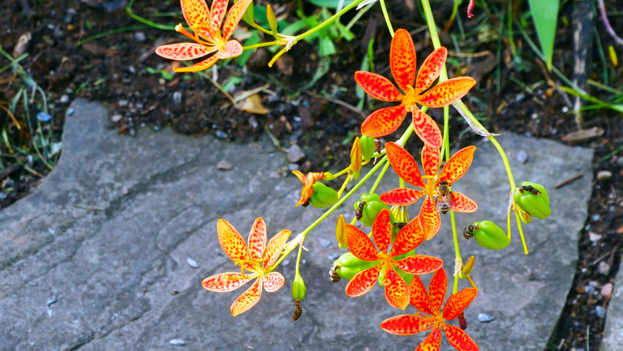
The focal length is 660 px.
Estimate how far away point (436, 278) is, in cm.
29.3
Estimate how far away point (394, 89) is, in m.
0.28
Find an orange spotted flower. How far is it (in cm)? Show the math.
Position in the image: (410, 92)
Edge pixels: (363, 134), (446, 55)
Size in the image = sqrt((446 - 363)^2 + (134 - 55)^2) = 115 px
True size: about 4.7 cm
Depth = focal length * true size / size in the image = 660 * 4.7 / 115 = 27.0 cm
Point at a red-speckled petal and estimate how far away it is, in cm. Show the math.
Position in the image: (403, 59)
Edge pixels: (400, 29), (405, 92)
Size in the image = sqrt((405 - 400)^2 + (92 - 29)^2) = 63 px
True size: about 2.6 cm
Depth = focal length * true size / size in the image = 660 * 2.6 / 63 = 27.2 cm
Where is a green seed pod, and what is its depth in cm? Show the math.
Position in the image: (352, 265)
Edge pixels: (333, 266), (380, 262)
Size in the image = sqrt((380 - 333)^2 + (266 - 262)^2) = 47 px
True size: about 2.1 cm
Depth = focal length * true size / size in the image = 660 * 2.1 / 47 = 29.5 cm
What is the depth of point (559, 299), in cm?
40.3
